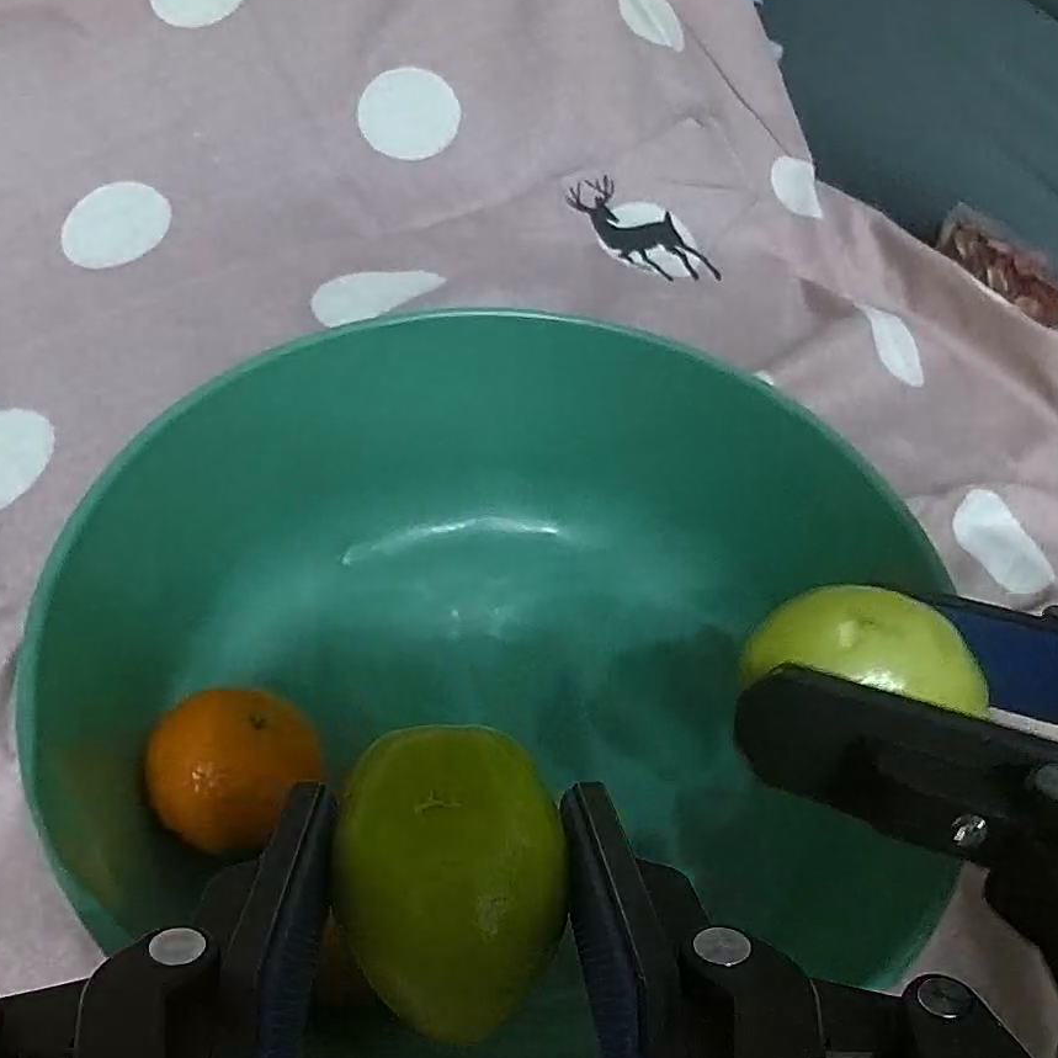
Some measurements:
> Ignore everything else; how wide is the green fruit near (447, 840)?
0.032 m
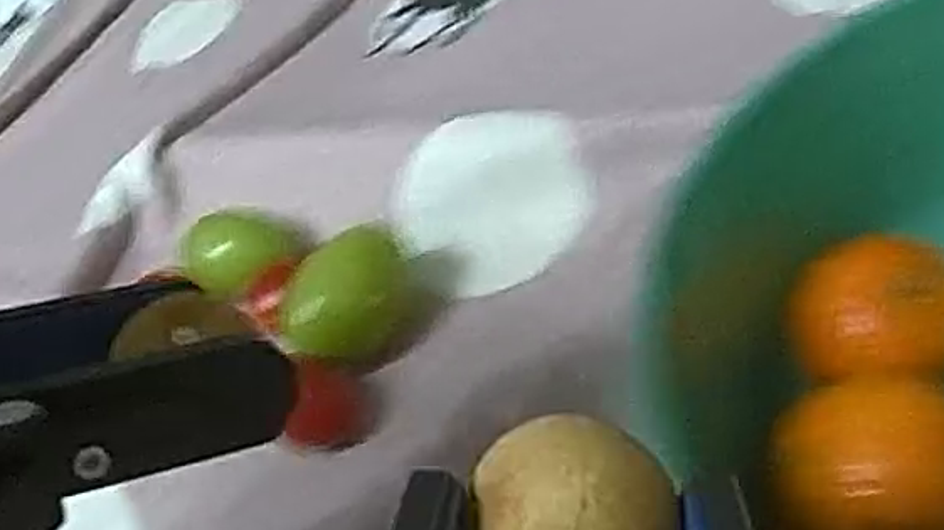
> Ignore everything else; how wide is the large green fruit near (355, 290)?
0.039 m
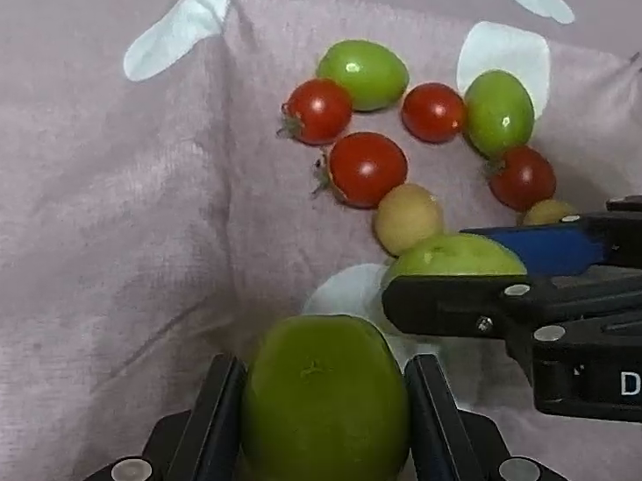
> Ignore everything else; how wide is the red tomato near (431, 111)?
0.029 m
